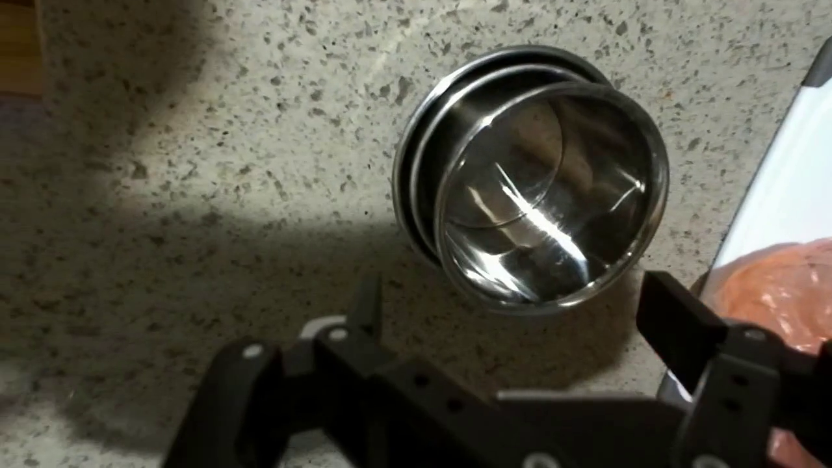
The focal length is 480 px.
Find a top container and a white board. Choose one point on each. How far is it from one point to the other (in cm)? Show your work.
Top container: at (552, 189), depth ≈ 26.8 cm
White board: at (786, 175), depth ≈ 31.8 cm
Gap across the image ≈ 17.1 cm
Depth gap = 31.8 − 26.8 = 5.0 cm
Total distance = √(gap across the image² + depth gap²) = √(17.1² + 5.0²) = 17.8 cm
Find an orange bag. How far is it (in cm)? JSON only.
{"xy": [780, 286], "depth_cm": 28.6}
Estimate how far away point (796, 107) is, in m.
0.30
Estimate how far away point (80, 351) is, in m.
0.27
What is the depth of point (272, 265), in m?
0.27
